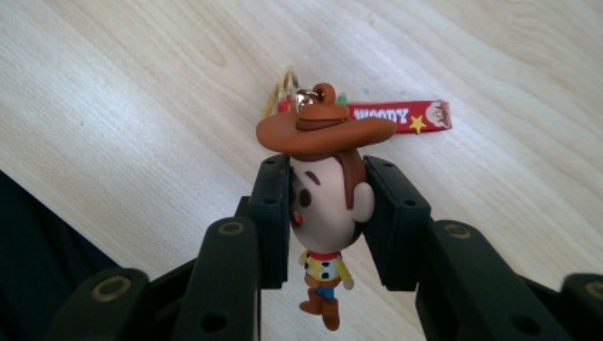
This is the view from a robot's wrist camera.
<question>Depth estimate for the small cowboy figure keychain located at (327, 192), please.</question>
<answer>Looks like 3.6in.</answer>
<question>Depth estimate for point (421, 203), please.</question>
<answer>Looks like 3.0in.</answer>
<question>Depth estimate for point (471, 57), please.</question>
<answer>Looks like 7.5in.</answer>
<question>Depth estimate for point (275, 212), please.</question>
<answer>Looks like 3.0in.</answer>
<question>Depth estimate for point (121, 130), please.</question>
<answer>Looks like 7.2in.</answer>
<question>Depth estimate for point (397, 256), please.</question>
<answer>Looks like 3.0in.</answer>
